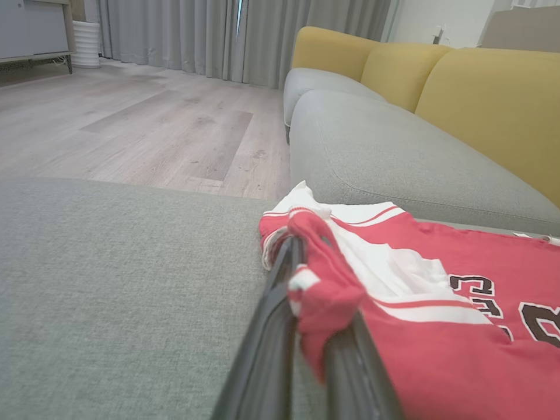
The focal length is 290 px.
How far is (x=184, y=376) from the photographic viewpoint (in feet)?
0.458

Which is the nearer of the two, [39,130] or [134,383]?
[134,383]

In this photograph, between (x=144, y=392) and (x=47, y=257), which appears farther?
(x=47, y=257)

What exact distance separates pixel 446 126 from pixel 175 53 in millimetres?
3053

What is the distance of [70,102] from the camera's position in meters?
1.713

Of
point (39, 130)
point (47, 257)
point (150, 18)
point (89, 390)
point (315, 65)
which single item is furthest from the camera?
point (150, 18)

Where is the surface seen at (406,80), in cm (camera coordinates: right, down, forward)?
(70.5, -72.8, 155.7)

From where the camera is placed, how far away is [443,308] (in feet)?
0.527

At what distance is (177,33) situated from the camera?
10.208ft

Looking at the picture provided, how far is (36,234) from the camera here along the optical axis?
0.734ft

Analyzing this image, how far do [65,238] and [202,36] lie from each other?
349.5 cm

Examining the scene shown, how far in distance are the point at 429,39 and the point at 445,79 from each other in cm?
109.1

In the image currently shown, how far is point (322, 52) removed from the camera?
2.403m

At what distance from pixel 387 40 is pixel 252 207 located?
3318 mm

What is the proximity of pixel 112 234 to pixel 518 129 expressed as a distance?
1026 mm

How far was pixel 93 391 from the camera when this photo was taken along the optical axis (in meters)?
0.130

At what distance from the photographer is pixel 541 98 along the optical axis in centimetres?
71.7

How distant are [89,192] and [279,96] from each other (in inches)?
113.84

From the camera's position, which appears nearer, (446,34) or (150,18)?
(446,34)

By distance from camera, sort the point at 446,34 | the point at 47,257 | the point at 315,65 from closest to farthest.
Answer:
the point at 47,257, the point at 446,34, the point at 315,65

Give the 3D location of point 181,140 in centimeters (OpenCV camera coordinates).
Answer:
(-48.7, -34.7, 147.9)

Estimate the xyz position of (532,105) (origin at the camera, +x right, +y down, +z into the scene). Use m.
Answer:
(0.716, -0.301, 0.741)

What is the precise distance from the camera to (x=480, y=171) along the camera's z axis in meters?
0.605
